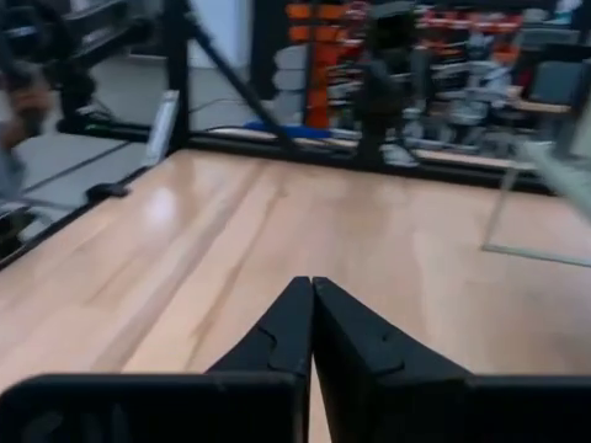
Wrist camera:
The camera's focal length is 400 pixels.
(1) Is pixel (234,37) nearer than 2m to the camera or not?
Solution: No
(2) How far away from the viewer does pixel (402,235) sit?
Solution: From the viewpoint of this photo, pixel (402,235) is 526mm away.
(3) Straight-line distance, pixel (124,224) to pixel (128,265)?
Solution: Pixel (124,224) and pixel (128,265) are 93mm apart.
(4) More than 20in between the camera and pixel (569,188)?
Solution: No
